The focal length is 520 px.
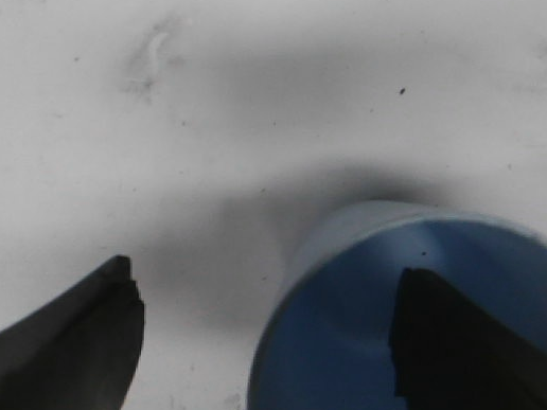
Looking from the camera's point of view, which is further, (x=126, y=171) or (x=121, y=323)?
(x=126, y=171)

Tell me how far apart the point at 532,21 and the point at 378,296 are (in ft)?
0.351

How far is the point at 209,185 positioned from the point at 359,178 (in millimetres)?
53

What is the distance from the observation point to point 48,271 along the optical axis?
0.186m

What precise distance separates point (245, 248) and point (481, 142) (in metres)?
0.090

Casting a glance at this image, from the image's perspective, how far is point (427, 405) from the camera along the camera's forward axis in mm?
102

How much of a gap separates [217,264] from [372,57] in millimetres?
90

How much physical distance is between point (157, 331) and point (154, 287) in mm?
16

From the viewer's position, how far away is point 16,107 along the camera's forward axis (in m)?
0.179

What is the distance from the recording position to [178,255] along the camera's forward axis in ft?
0.606

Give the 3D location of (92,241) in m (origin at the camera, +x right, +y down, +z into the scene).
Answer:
(-0.063, 0.013, 0.184)

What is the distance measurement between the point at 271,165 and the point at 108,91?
0.201ft

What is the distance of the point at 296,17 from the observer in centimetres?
17.4

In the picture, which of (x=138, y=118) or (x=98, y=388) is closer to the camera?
(x=98, y=388)

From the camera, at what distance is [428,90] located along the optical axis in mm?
177

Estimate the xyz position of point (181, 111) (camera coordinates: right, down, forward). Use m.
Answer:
(-0.032, -0.032, 0.178)

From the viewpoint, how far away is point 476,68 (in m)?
0.175

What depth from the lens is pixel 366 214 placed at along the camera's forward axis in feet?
0.571

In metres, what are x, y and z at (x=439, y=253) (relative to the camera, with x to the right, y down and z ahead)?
(0.057, 0.017, 0.179)

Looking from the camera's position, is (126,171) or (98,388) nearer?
(98,388)

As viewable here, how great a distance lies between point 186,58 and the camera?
0.176 m
